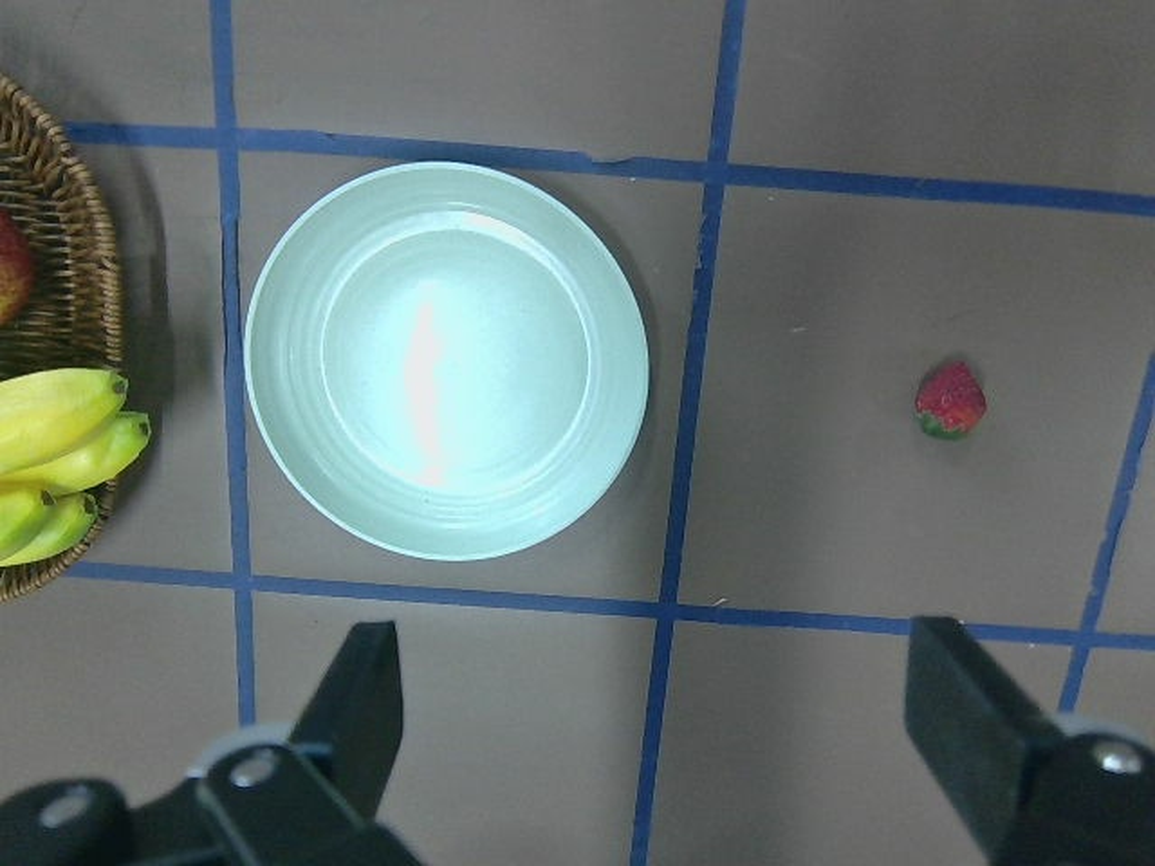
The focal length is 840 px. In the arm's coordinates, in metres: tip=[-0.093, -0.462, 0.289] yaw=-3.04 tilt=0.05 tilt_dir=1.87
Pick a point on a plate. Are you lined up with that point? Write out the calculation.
Plate: at (446, 361)
Where the gripper would land: (621, 373)
Gap right in the image ~ -0.089 m
Gap up in the image ~ 0.006 m
Image right, in the arm's axes = (cos(yaw), sin(yaw)) = (cos(-3.04), sin(-3.04)) = (-0.995, -0.101)
Image up, in the arm's axes = (-sin(yaw), cos(yaw)) = (0.101, -0.995)
Move = gap right * image right + gap up * image up = -0.089 * (-0.995, -0.101) + 0.006 * (0.101, -0.995) = (0.089, 0.003) m
Target = tip + move = (-0.093, -0.462) + (0.089, 0.003) = (-0.004, -0.459) m
Distance to move = sqrt(0.089**2 + 0.003**2) = 0.089 m
Lined up (within 0.02 m)? 0.089 >= 0.02, so no
